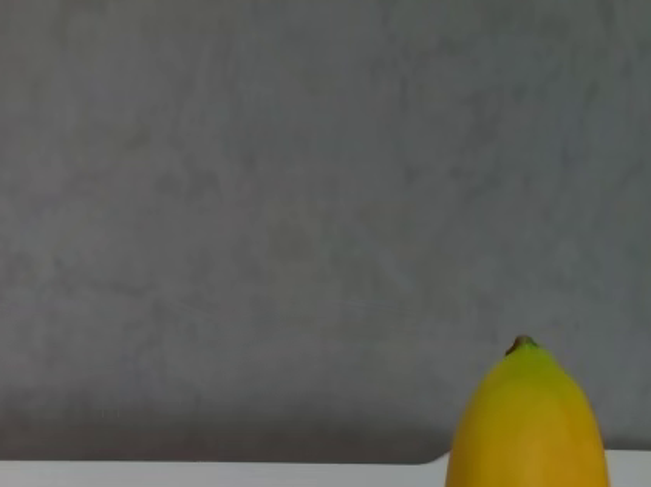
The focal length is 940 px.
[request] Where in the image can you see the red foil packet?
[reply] I don't see the red foil packet anywhere in the frame.
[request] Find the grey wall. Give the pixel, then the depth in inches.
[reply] (286, 135), 21 inches
